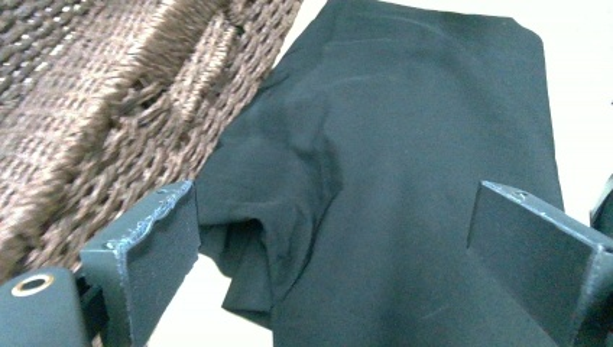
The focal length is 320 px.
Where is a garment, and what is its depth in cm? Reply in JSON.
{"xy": [396, 112], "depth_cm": 20.6}
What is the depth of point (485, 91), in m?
0.202
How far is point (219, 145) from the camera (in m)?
0.220
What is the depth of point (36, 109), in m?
0.315
